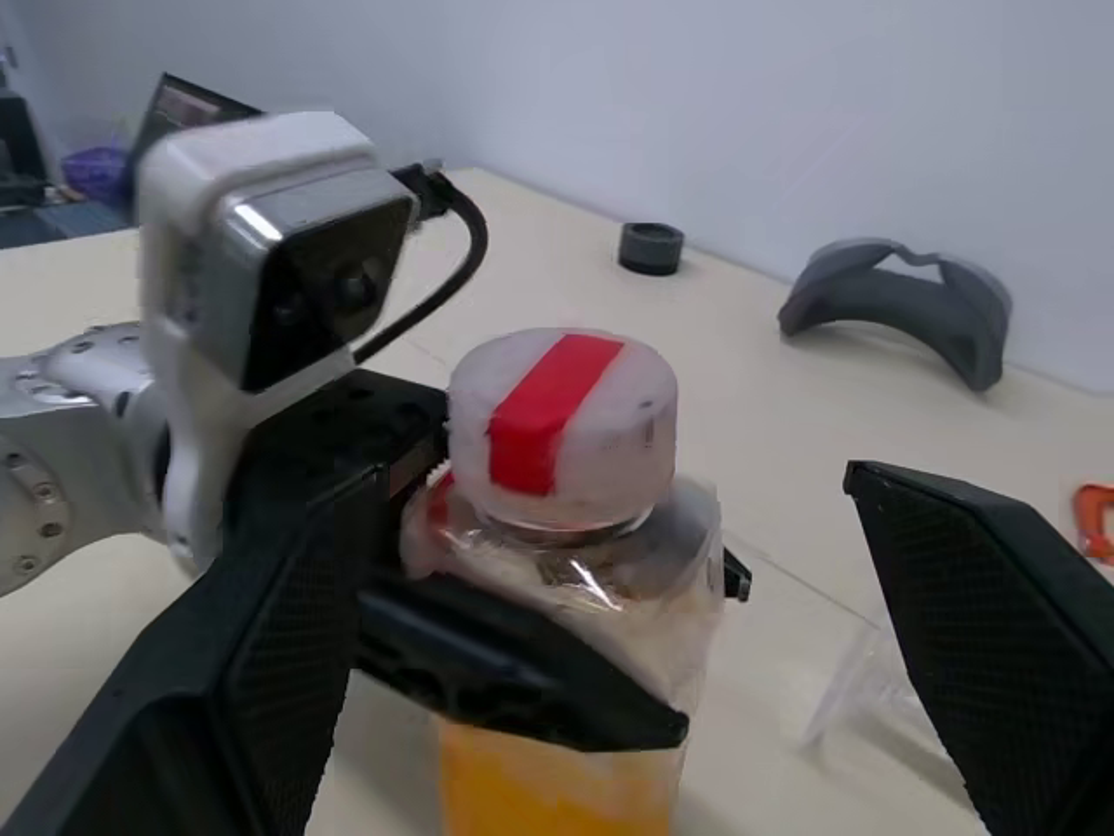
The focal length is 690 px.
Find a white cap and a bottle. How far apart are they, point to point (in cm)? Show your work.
White cap: at (563, 417), depth ~ 11.0 cm
Bottle: at (563, 512), depth ~ 11.3 cm
Offset across the image ~ 1.6 cm
Depth offset = 11.3 - 11.0 = 0.3 cm
Total distance = sqrt(offset across the image**2 + depth offset**2) = sqrt(1.6**2 + 0.3**2) = 1.6 cm
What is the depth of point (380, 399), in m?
0.17
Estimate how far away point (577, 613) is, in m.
0.11
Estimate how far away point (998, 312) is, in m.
0.52
